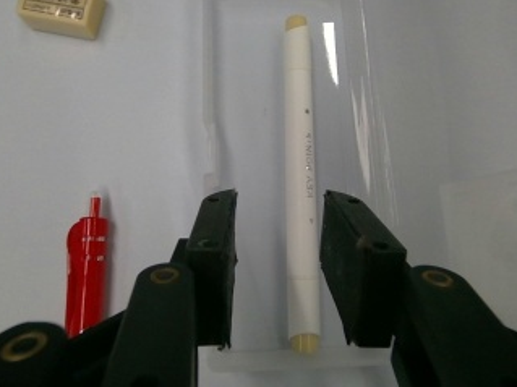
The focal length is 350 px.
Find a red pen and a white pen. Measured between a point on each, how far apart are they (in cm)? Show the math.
Red pen: at (88, 232), depth ~ 14.3 cm
White pen: at (300, 178), depth ~ 14.6 cm
Gap in the image plane ~ 8.9 cm
Depth gap = 14.6 - 14.3 = 0.3 cm
Distance = sqrt(gap in the image plane**2 + depth gap**2) = sqrt(8.9**2 + 0.3**2) = 8.9 cm
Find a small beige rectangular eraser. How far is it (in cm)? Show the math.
Pixel: (64, 17)
Edge pixels: (23, 18), (101, 18)
Size in the image = 101 - 23 = 78 px
Actual size ~ 3.4 cm
Distance from the camera = focal length * actual size / size in the image = 350 * 3.4 / 78 = 15.3 cm
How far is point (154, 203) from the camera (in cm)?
15.6
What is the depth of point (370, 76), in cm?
16.9
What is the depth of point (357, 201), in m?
0.09
